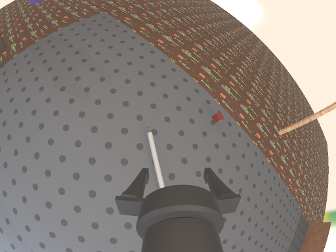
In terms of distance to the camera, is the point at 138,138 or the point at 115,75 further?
the point at 115,75

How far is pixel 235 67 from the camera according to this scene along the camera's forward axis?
5.576 feet

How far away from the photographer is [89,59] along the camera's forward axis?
1.007 ft

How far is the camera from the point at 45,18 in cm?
102.7

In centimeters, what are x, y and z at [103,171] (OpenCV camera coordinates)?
(-11.7, 8.2, 23.5)

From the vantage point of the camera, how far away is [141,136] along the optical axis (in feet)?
0.931

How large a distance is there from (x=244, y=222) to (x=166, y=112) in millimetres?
350

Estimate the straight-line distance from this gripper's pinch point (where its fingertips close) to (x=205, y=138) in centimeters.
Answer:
16.7

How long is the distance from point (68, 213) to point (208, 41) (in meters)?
2.181

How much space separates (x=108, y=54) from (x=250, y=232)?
0.624 meters

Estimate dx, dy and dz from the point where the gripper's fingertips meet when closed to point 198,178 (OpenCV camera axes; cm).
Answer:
(5.3, 5.0, 10.4)

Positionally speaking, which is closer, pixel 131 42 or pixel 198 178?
pixel 198 178

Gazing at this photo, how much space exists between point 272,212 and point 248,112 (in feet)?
4.340

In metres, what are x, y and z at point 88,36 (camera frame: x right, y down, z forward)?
(-0.241, -0.271, 0.333)

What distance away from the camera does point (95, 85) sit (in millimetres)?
288

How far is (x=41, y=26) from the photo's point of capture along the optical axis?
38.14 inches

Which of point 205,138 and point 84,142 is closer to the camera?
point 84,142

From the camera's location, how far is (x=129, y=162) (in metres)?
0.258

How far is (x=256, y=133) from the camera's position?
1368 mm

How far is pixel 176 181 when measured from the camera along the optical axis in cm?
27.4

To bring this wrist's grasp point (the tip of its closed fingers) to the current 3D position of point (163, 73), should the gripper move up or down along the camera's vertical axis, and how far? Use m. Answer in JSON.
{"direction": "up", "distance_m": 0.201}

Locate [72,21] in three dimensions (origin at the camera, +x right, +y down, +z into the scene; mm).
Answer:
(-1122, -1222, 1127)

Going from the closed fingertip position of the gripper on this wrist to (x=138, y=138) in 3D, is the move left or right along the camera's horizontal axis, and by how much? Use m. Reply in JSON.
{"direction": "left", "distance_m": 0.070}

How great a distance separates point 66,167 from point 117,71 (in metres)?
0.242

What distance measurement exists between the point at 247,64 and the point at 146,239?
2.427m

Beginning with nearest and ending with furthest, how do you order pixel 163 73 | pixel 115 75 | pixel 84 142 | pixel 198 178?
pixel 84 142 < pixel 198 178 < pixel 115 75 < pixel 163 73

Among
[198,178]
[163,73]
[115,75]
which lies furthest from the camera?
[163,73]
